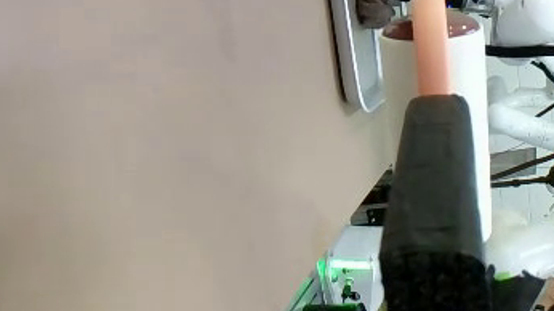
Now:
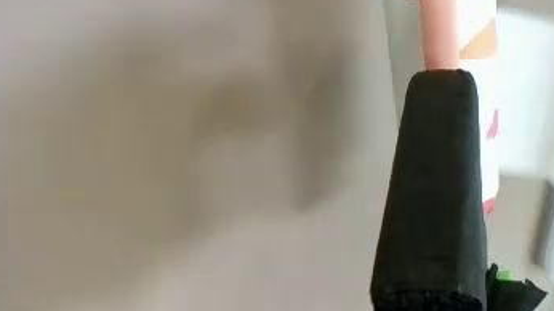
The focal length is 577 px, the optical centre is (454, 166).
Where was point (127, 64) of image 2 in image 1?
out of view
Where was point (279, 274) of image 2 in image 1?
out of view
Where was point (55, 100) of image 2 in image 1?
out of view
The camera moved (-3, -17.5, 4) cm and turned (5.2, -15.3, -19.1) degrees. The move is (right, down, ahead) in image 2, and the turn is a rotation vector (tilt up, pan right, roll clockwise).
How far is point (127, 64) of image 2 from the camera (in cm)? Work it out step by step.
In image 1: out of view, so can't triangulate
Depth ≈ 15.8 cm
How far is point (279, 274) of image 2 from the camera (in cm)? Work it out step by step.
In image 1: out of view, so can't triangulate
Depth ≈ 26.1 cm
